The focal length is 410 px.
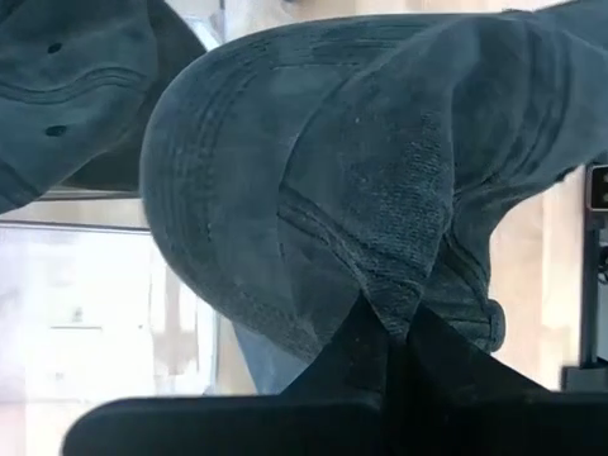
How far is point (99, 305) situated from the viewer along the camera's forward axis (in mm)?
366

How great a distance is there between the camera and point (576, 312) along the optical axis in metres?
0.389

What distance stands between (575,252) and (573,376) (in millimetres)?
125

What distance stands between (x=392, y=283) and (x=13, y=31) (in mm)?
267

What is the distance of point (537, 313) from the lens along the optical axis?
0.387m

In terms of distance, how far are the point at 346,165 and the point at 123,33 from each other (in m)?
0.213

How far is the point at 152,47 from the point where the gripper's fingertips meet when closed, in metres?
0.230

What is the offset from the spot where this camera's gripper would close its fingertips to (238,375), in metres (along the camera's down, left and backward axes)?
(0.112, 0.078, -0.265)

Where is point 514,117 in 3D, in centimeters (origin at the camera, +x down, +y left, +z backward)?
(-2.8, -5.2, -9.7)

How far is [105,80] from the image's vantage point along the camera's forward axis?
24.0 centimetres

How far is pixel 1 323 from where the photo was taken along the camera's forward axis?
1.187 feet

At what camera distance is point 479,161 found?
9.8cm

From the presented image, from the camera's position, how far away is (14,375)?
14.31 inches

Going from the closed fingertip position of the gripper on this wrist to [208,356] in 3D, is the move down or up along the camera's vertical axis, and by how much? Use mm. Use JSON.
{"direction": "down", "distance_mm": 94}

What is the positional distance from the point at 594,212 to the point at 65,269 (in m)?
0.485

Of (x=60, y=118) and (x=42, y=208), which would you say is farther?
(x=42, y=208)

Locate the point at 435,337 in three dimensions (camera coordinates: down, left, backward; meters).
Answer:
(0.020, -0.025, -0.074)

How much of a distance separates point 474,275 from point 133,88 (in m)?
0.223

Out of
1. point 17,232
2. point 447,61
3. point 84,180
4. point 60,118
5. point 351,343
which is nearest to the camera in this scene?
point 351,343

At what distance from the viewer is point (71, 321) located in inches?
14.37

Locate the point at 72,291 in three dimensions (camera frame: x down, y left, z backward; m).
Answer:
(0.054, 0.194, -0.364)

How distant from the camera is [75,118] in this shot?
23.0 centimetres

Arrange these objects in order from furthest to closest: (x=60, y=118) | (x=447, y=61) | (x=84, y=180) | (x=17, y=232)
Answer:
1. (x=17, y=232)
2. (x=84, y=180)
3. (x=60, y=118)
4. (x=447, y=61)

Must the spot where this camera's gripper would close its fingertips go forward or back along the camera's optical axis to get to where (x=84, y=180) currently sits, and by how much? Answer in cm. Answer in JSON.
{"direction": "forward", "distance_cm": 16.5}

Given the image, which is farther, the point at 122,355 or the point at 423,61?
the point at 122,355

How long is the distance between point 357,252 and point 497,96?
0.170 ft
